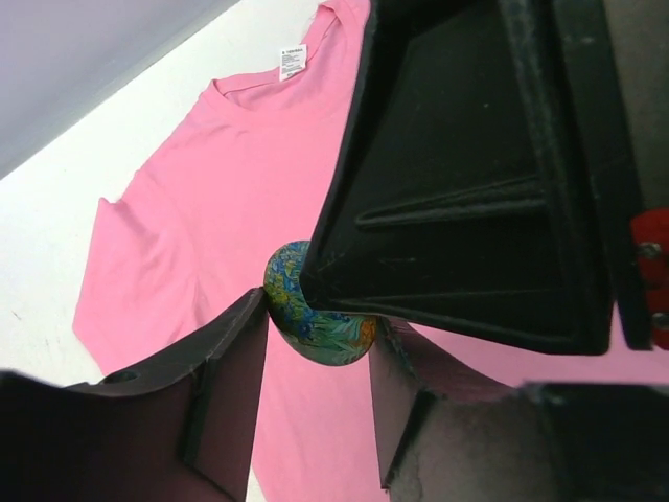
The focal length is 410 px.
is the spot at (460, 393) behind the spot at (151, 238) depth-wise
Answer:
Nope.
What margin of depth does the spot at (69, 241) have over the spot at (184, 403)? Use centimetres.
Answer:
Along the viewing axis, the spot at (69, 241) lies beyond the spot at (184, 403) by 40 centimeters.
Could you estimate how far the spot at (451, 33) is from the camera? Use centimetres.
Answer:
The camera depth at the spot at (451, 33) is 7 centimeters.
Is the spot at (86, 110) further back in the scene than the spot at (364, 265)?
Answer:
Yep.
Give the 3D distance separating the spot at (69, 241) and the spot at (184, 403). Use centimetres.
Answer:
The Euclidean distance from the spot at (69, 241) to the spot at (184, 403) measures 49 centimeters.
